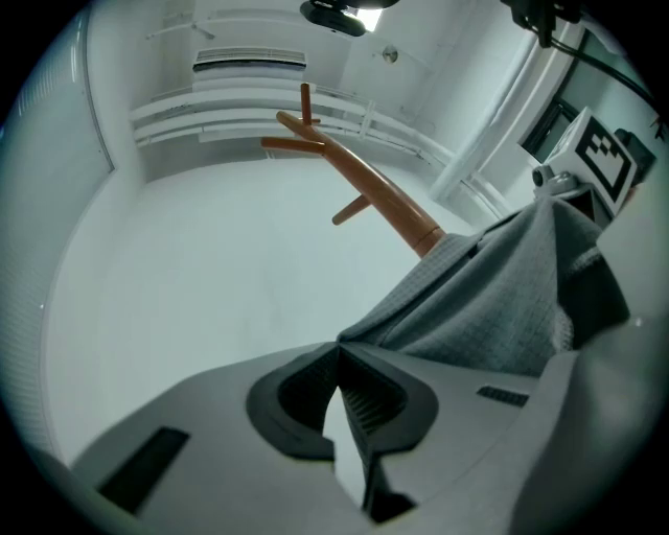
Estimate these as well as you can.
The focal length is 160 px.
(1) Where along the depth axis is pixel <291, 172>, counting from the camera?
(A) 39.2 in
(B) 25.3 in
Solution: (A)
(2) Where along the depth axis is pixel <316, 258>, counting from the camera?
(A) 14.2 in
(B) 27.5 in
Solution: (B)
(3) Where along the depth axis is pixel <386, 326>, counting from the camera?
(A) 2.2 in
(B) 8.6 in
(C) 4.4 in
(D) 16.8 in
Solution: (C)
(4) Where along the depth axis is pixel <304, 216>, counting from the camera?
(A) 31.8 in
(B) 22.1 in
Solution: (A)
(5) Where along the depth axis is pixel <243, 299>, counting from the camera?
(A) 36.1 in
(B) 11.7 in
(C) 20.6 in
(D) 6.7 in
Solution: (C)
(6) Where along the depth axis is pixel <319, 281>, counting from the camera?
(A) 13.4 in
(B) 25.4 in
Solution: (B)
